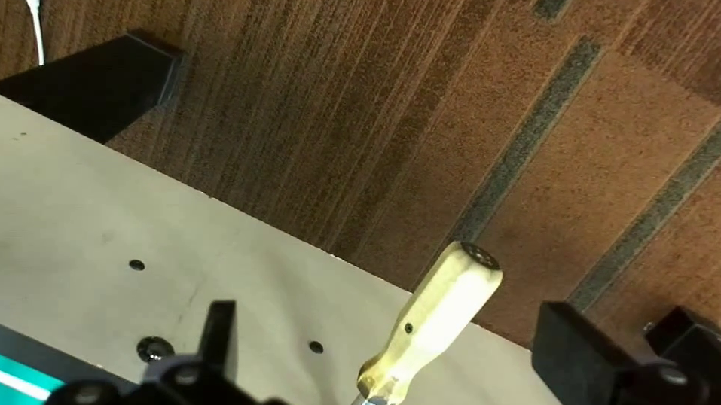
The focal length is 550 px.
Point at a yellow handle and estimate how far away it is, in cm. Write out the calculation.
Location: (457, 287)
Edge pixels: (403, 309), (450, 343)
Size in pixels = sqrt((450 - 403)**2 + (343 - 309)**2) = 58 px
Actual size ~ 3.5 cm
Distance = focal length * actual size / size in pixels = 550 * 3.5 / 58 = 33.2 cm
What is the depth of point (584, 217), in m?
1.090
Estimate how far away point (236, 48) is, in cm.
103.1
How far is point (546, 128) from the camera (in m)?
1.018
